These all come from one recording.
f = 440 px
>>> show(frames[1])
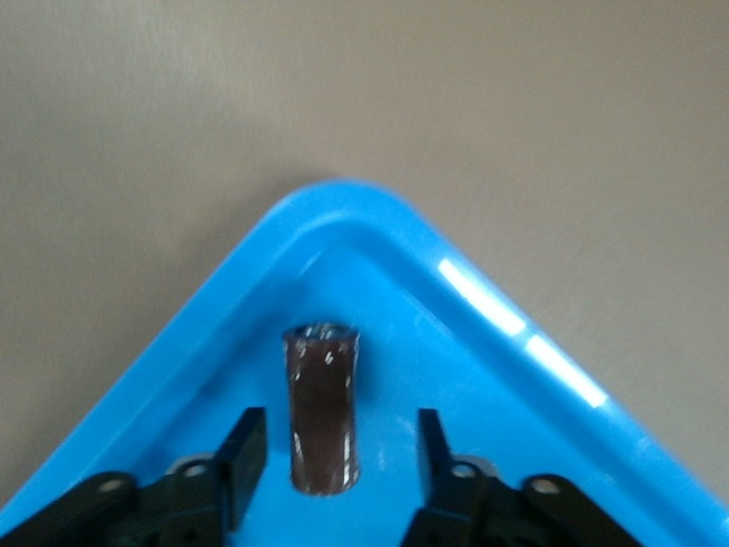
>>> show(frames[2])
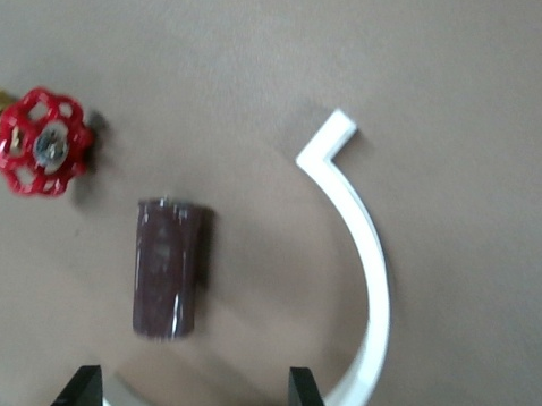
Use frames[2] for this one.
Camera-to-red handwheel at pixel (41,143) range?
19.0 centimetres
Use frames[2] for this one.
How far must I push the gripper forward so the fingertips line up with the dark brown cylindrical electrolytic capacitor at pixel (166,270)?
3.7 centimetres
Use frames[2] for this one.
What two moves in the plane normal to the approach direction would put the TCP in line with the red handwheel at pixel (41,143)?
Left by 6.8 centimetres and up by 9.9 centimetres
